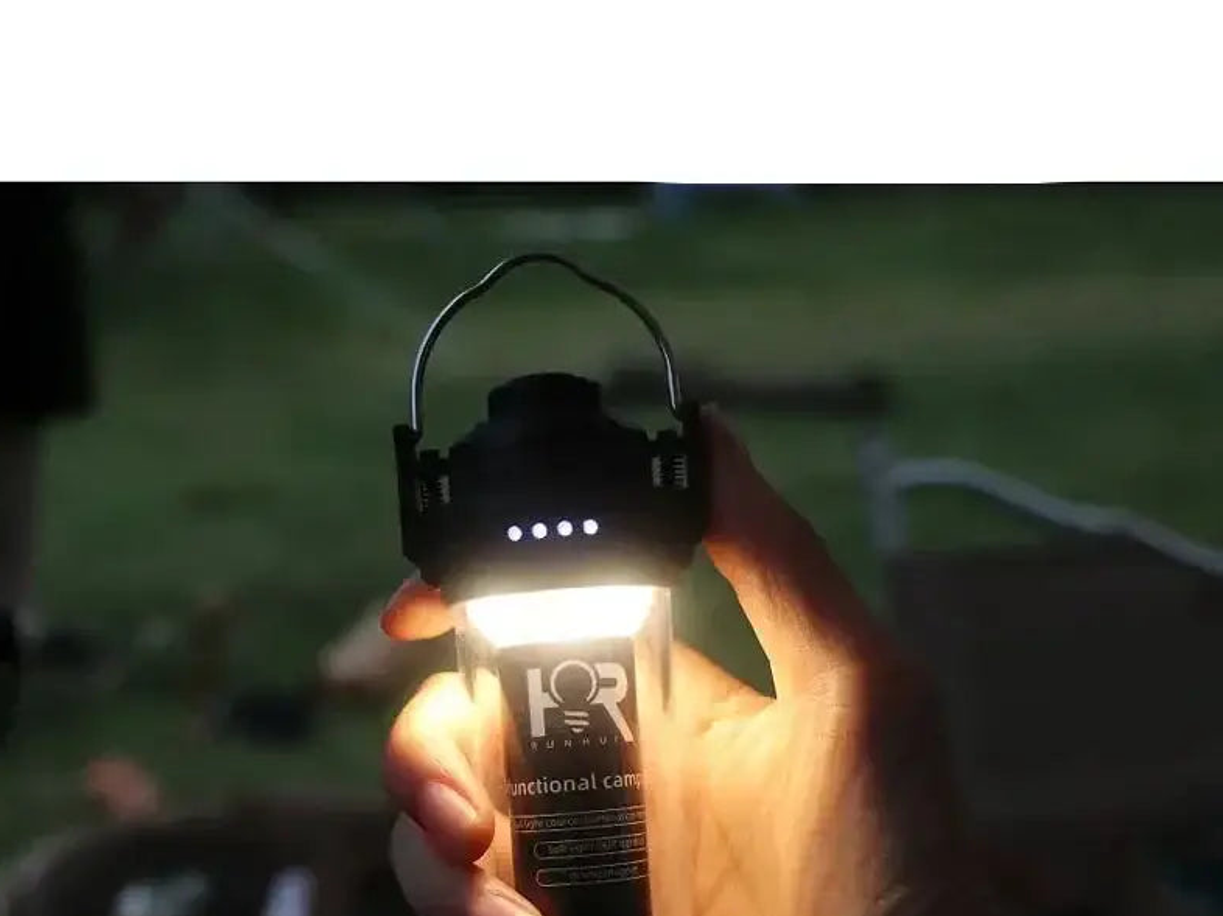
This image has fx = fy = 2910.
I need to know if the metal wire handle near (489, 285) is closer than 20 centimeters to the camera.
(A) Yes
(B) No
B

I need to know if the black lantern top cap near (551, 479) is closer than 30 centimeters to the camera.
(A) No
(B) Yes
A

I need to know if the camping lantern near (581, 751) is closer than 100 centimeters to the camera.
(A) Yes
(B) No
A

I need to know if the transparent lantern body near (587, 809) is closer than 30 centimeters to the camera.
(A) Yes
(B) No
B

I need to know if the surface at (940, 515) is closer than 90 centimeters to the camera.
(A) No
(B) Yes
B

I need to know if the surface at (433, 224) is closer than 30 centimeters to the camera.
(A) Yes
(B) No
B

